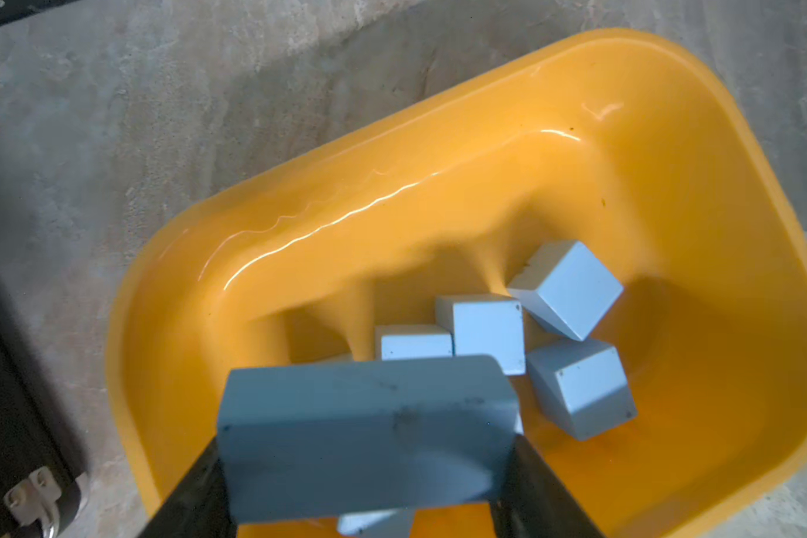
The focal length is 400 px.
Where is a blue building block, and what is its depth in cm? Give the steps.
Location: (384, 433)
Endpoints: (218, 448), (514, 427)
Span in the image = sqrt((514 - 218)^2 + (448 - 427)^2) = 297 px
Physical span ≈ 6.0 cm
Distance from the camera = focal length * physical span / span in the image = 400 * 6.0 / 297 = 8.1 cm
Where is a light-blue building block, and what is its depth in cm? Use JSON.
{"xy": [567, 290], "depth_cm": 17.4}
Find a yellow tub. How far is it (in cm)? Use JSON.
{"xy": [595, 143], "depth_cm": 21.0}
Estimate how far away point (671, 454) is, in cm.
15.8
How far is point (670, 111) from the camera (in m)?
0.17
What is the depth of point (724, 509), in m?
0.14
